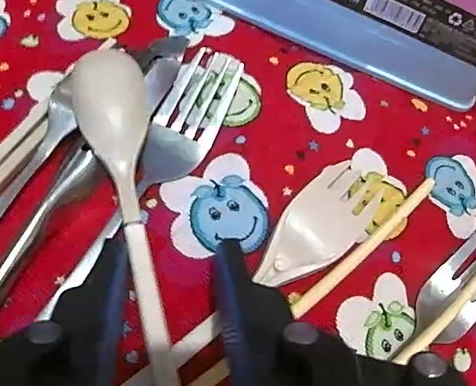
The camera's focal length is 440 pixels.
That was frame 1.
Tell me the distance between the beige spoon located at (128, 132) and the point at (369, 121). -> Estimated: 10.3 cm.
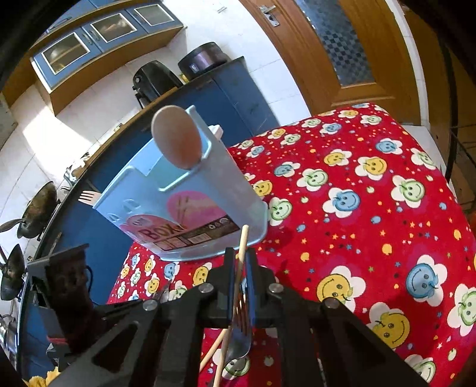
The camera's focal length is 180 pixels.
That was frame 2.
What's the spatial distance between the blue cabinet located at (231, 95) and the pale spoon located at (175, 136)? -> Best guess: 110.7 cm.
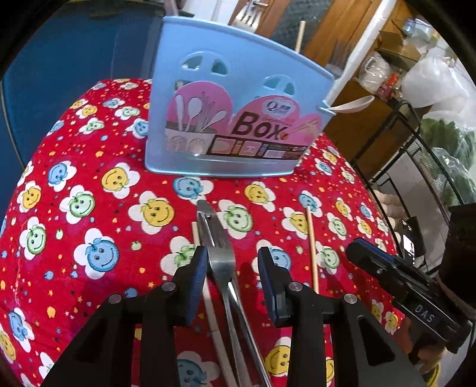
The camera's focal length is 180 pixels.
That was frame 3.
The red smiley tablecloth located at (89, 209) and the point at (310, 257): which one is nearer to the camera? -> The closer one is the red smiley tablecloth located at (89, 209).
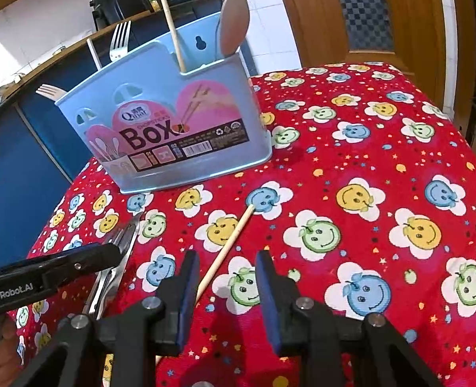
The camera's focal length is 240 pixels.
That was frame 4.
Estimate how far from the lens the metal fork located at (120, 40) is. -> About 20.4 cm from the camera.
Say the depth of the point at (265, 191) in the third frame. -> I'd say 20.5 cm.
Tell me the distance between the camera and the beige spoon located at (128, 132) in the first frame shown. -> The camera is 14.2 cm from the beige spoon located at (128, 132) in the first frame shown.
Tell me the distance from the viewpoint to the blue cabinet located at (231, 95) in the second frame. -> Maybe 98.9 cm.
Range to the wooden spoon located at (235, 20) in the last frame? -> Estimated at 13.3 cm.
